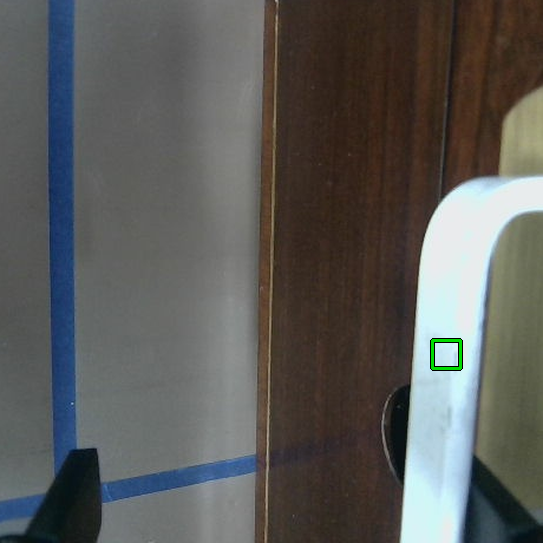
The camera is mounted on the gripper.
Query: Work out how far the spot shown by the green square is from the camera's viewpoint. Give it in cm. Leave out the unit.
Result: 11.5
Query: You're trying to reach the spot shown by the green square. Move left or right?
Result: right
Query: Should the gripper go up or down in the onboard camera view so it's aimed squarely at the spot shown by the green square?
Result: up
